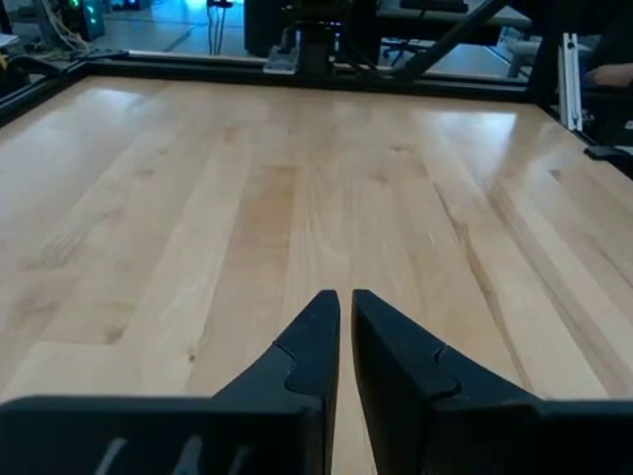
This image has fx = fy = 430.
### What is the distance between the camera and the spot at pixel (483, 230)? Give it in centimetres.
37.4 cm

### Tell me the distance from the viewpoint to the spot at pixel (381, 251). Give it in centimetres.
33.8 cm

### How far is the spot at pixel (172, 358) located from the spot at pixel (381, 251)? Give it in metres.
0.176 m

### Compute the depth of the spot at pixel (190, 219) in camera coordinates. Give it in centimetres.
35.4 cm

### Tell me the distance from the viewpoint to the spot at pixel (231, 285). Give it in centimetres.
29.1 cm

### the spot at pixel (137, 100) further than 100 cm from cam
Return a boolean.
false

